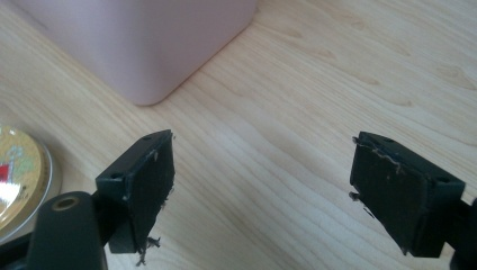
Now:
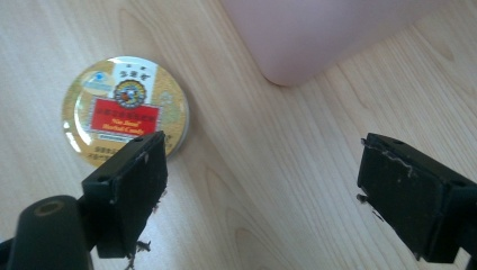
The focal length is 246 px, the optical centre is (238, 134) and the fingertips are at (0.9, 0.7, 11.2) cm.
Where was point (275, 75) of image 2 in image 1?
[141, 97]
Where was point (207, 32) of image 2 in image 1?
[67, 86]
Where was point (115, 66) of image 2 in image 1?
out of view
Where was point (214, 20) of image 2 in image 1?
[72, 75]
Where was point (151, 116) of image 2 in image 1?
[1, 174]
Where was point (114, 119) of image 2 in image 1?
out of view
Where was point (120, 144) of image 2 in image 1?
out of view
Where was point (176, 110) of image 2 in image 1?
[28, 159]
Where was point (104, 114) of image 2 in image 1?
out of view
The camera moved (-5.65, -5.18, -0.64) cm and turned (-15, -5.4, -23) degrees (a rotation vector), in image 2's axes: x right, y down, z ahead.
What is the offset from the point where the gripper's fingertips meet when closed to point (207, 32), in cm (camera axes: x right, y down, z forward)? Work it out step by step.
Same point in image 1: (67, 86)
Lens distortion: small
With the camera's turn undone = (67, 86) rotated by (15, 5.4, 23) degrees = (127, -45)
Parallax in x = 127 - 207 = -80 px
Pixels from centre = 127 - 238 = -111 px
Depth = (focal length * move right - pixels from centre * move ahead) / parallax = (246 * (-5.65) - (-111) * (-0.64)) / (-80) = (-1389.9 - 71.04) / (-80) = -1460.94 / (-80) = 18.3 cm
Right of the camera: about -2.3 cm
Down from the camera: about -7.7 cm
From the fingertips = (right, down, depth) - fingertips = (-2.3, -7.7, 18.3) - (0.9, 0.7, 11.2) = (-3.2, -8.4, 7.1) cm
Would closing now pinch that exact spot? no
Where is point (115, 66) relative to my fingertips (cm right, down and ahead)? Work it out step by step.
Same point in image 1: out of view, so can't triangulate
Depth by eye: about 14.4 cm
Right of the camera = (x - centre x) * depth / focal length = (115 - 238) * 14.4 / 246 = -7.2 cm
Down from the camera = (y - centre y) * depth / focal length = (66 - 134) * 14.4 / 246 = -4.0 cm
From the fingertips = (right, down, depth) - fingertips = (-7.2, -4.0, 14.4) - (0.9, 0.7, 11.2) = (-8.1, -4.7, 3.2) cm
Would closing now pinch that exact spot? no
